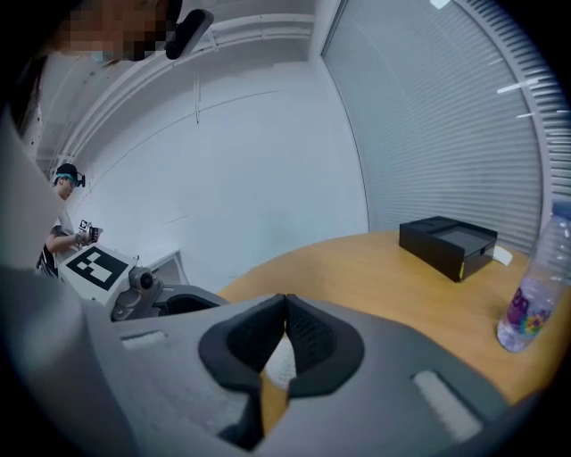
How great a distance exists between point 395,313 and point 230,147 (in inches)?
60.45

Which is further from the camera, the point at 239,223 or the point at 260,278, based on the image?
the point at 239,223

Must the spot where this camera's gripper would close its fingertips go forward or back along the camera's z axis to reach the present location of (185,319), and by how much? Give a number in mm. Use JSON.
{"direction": "back", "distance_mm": 54}

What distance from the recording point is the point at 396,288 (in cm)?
23.4

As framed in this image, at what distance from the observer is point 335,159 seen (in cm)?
119.2

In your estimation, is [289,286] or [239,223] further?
[239,223]

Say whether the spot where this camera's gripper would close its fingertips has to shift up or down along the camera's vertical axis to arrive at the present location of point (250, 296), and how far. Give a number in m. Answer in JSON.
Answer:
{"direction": "down", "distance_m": 0.140}

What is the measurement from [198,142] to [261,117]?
702 mm

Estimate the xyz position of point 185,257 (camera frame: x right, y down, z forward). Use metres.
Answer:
(-1.138, 0.345, 1.277)

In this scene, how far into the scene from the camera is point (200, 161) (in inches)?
45.06

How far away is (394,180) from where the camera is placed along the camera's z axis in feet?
2.262

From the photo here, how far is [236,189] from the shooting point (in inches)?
47.81

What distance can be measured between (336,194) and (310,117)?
2.744ft

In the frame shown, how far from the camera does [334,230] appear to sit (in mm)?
1303

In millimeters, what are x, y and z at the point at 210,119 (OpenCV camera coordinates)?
(-807, -1138, 1076)

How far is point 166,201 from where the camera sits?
46.28 inches

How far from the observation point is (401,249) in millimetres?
379

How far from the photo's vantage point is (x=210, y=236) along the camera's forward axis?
127.0cm

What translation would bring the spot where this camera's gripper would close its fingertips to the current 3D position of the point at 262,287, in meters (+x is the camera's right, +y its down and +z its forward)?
(-0.063, 0.128, 0.267)

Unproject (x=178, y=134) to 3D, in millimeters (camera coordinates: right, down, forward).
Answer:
(-1194, -1027, 1070)

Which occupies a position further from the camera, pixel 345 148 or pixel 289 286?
pixel 345 148

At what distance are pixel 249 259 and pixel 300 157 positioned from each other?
1129 millimetres

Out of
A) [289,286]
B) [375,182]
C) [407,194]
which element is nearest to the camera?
[289,286]

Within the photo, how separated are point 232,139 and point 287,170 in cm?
63.7

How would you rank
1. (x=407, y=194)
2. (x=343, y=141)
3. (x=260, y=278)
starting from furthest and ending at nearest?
(x=343, y=141), (x=407, y=194), (x=260, y=278)

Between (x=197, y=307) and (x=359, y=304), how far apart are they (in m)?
0.285

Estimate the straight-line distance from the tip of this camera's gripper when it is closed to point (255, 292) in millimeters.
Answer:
296
